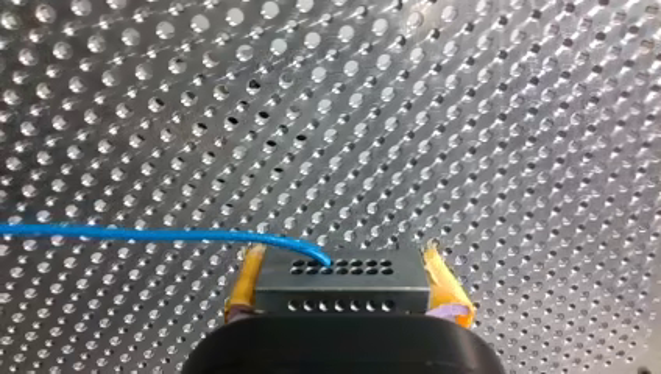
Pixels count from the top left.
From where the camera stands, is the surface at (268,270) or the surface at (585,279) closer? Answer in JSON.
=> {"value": "surface at (268,270)"}
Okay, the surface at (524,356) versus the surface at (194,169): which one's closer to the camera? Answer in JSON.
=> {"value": "surface at (194,169)"}
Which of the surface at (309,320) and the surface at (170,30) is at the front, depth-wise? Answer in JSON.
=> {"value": "surface at (309,320)"}
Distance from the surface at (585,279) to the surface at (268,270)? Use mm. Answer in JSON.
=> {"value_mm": 345}
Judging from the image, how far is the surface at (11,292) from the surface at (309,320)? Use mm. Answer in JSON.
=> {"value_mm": 357}
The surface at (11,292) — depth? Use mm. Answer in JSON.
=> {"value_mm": 348}
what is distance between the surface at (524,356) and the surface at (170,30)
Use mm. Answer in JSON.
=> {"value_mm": 383}
